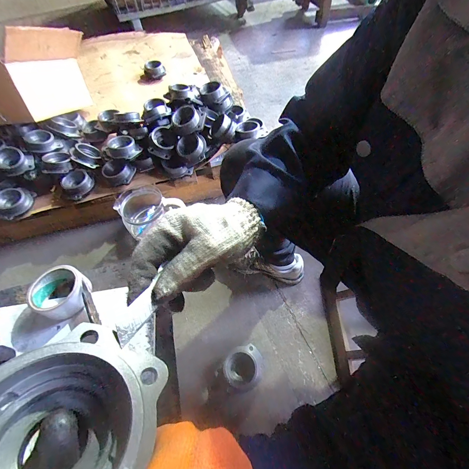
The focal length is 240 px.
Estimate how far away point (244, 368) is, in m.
0.595
